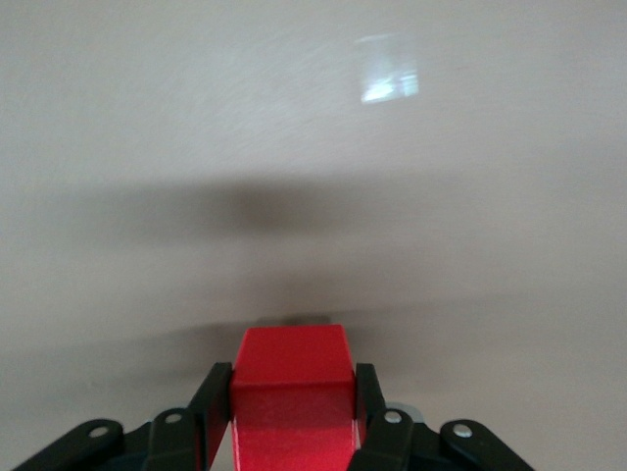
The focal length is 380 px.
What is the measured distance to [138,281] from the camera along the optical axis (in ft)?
0.629

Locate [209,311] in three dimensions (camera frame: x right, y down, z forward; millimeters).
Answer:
(-56, 38, 199)

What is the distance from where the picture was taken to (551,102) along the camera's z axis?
190mm

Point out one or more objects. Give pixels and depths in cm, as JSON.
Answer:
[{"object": "red block", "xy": [292, 392], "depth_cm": 14.1}]

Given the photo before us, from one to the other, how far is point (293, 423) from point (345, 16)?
176 millimetres

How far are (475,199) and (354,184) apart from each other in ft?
0.214

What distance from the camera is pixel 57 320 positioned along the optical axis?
0.193 m

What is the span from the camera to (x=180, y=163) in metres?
0.181

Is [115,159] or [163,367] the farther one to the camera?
[163,367]

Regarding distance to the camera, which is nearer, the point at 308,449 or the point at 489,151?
the point at 308,449

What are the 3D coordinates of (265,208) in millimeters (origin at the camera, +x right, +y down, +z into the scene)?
(-26, -16, 189)

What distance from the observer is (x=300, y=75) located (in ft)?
0.579

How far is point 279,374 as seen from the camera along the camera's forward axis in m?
0.147

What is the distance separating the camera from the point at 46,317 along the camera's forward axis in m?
0.192

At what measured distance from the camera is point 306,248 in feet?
0.642

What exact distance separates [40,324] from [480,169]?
239mm

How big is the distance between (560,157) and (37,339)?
28.7 cm

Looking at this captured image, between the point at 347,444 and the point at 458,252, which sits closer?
the point at 347,444
